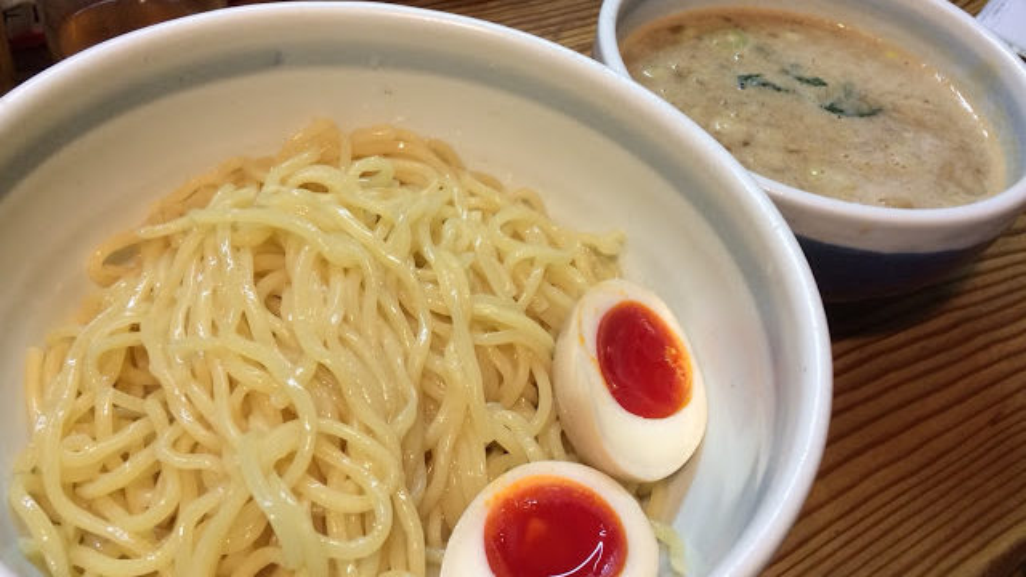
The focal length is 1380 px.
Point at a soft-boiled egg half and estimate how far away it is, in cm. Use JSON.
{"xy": [629, 383], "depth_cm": 32.9}
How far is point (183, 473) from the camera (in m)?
0.314
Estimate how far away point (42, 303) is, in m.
0.331
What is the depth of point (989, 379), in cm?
41.4
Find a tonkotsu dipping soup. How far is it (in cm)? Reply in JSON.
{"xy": [821, 108], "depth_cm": 43.9}
